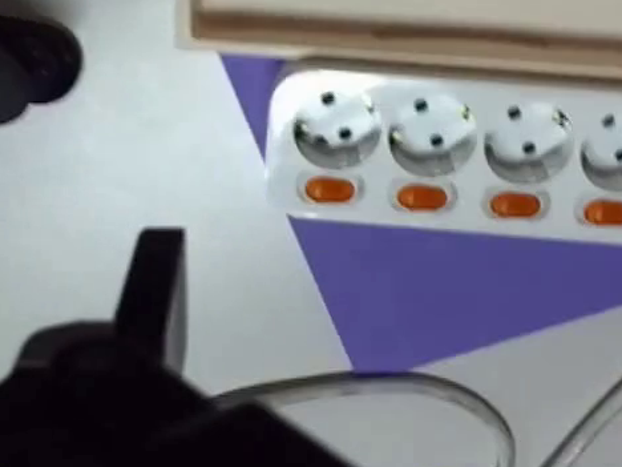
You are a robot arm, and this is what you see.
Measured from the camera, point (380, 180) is 448 mm away.
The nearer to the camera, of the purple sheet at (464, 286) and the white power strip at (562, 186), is the white power strip.
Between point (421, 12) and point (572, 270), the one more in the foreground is point (421, 12).
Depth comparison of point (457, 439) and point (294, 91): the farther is point (457, 439).
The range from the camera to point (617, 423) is 552 mm.
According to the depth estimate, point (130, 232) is 498 mm from the camera.
